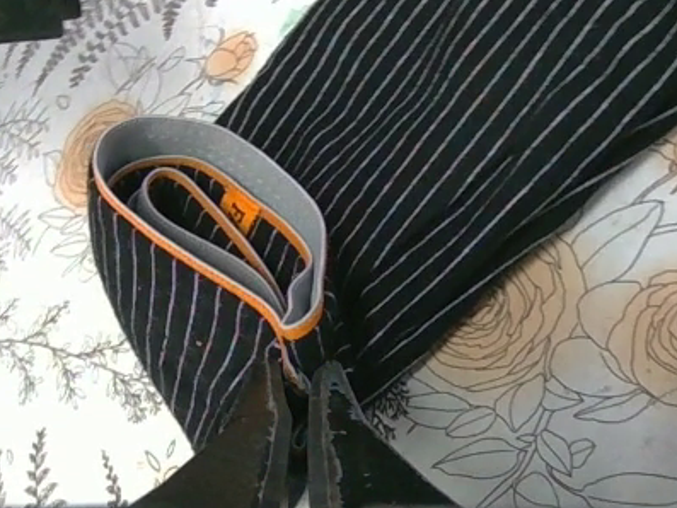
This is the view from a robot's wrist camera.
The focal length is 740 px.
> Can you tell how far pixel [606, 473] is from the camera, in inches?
It's about 5.4 in away.
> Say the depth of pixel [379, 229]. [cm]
Depth: 17.0 cm.
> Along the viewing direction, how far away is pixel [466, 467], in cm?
I'd say 14.9 cm.
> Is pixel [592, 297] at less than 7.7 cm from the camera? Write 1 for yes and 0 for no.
0
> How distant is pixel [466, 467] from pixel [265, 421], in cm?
5.8 cm
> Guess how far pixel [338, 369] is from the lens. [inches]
Roughly 5.5 in.
